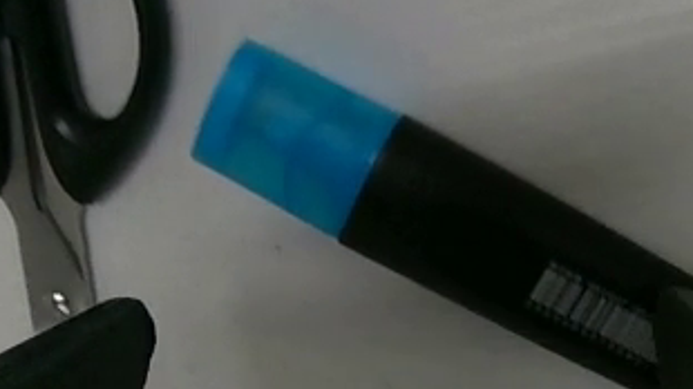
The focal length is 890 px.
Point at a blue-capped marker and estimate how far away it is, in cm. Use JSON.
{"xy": [325, 153], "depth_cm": 15.7}
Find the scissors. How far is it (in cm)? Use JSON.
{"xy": [32, 146], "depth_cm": 18.3}
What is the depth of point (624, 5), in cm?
15.4
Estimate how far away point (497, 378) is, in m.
0.180
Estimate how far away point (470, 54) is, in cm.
16.2
